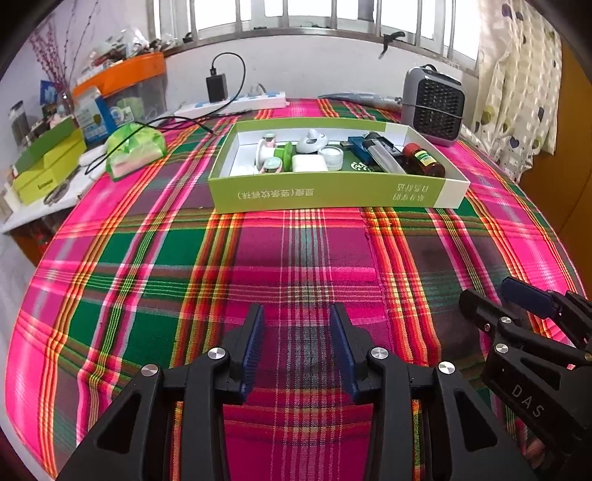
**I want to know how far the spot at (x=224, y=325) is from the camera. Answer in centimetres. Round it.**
12 cm

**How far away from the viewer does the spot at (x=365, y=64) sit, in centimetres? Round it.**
49 cm

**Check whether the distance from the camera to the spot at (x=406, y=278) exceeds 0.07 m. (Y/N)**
Y

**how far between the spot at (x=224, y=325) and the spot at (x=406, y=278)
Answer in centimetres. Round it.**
12 cm

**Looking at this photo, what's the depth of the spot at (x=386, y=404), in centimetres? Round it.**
5 cm

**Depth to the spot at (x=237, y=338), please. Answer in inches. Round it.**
4 in

